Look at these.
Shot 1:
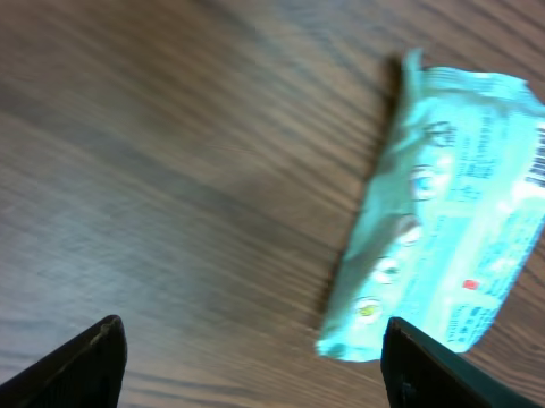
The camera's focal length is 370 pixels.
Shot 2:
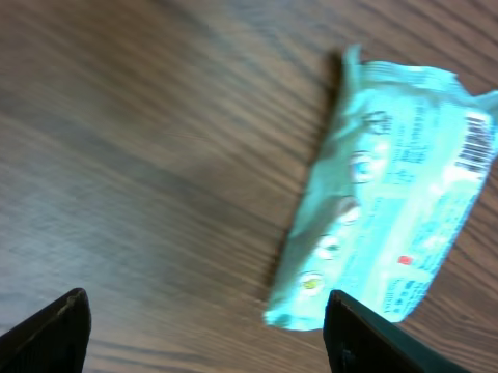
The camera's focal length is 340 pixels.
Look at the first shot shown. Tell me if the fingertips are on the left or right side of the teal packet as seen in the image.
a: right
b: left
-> b
